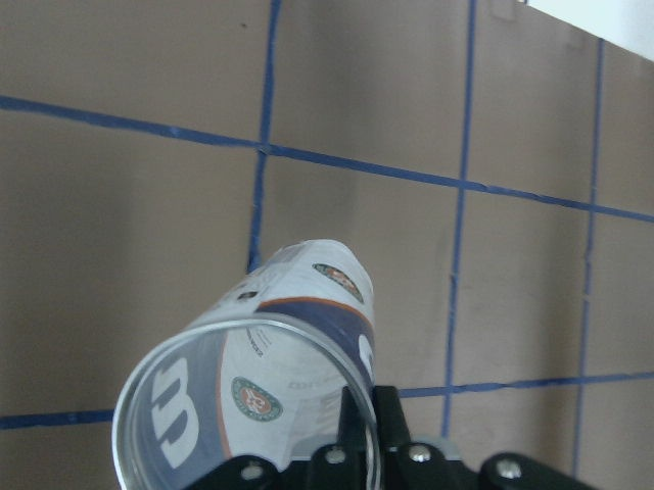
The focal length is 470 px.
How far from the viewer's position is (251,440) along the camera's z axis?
197mm

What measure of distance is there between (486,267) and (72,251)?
0.445 metres

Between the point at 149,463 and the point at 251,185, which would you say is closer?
the point at 149,463

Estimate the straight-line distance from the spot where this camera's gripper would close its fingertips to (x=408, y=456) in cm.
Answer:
4.9

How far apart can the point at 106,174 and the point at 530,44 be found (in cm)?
52.0

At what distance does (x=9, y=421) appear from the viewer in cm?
36.1

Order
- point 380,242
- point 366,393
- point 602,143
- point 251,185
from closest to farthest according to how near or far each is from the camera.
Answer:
point 366,393 → point 251,185 → point 380,242 → point 602,143

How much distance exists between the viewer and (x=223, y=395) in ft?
0.636

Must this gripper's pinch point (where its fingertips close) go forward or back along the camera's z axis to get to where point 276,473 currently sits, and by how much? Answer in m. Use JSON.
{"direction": "back", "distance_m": 0.054}

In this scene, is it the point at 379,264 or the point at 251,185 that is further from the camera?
the point at 379,264

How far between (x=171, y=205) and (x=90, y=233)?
0.067m

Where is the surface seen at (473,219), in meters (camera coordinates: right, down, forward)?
(0.171, -0.032, 0.564)

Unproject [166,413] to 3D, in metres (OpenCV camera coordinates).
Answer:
(-0.062, 0.064, 0.181)

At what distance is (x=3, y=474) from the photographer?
0.362 metres

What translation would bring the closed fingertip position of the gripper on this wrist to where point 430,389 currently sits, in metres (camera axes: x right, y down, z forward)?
(0.104, 0.107, 0.386)

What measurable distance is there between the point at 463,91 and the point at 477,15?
0.092m

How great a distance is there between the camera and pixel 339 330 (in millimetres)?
158

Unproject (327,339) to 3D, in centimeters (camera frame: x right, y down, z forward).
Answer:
(-0.1, 2.9, 14.9)

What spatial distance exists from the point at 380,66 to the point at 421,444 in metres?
0.447

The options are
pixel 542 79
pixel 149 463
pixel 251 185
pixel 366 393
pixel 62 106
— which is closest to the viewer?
pixel 366 393

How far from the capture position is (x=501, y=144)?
58.0 cm

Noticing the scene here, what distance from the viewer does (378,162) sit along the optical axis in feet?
1.642

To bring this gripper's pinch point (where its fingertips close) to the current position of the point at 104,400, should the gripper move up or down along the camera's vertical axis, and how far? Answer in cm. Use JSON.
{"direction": "down", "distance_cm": 7.0}

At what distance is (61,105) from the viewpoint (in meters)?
0.366

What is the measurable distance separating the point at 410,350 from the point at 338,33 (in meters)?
0.344

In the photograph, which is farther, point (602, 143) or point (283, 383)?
point (602, 143)

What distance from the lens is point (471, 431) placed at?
57.9 cm
